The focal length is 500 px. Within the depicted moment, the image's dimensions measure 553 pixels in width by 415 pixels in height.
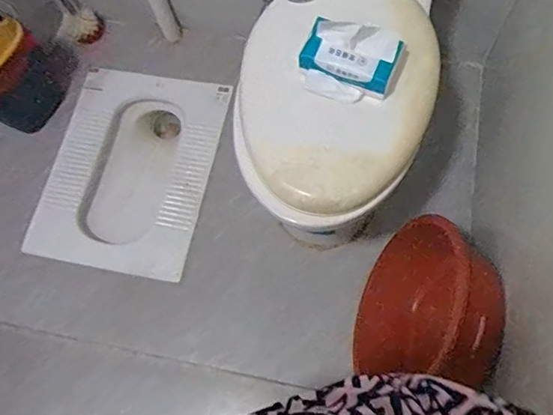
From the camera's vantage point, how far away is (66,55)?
61.78 inches

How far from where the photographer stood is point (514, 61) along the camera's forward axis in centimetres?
121.2

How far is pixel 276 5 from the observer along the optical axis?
1.003 m

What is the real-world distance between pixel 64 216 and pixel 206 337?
21.09 inches

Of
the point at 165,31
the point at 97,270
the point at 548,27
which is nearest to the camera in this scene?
the point at 548,27

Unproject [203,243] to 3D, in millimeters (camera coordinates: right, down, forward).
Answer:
(-191, 93, 1306)

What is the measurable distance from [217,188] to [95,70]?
574mm

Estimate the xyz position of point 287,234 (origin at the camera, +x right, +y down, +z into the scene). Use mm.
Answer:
(28, 67, 1265)

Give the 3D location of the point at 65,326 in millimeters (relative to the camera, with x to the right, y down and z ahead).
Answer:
(-547, 310, 1292)

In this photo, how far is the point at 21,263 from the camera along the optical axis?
1298 millimetres

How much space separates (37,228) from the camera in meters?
1.385

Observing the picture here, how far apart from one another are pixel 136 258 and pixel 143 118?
46.9 cm

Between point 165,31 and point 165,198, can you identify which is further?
point 165,31

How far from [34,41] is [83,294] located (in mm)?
718

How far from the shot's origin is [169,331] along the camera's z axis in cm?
127.1

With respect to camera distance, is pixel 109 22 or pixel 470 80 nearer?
pixel 470 80

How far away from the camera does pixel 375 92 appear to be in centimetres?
86.1

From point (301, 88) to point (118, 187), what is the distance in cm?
75.1

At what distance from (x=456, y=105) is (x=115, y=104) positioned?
3.211ft

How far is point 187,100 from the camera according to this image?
1.562 metres

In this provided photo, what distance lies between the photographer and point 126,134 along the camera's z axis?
1537 mm

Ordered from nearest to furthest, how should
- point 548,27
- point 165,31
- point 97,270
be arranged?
point 548,27
point 97,270
point 165,31
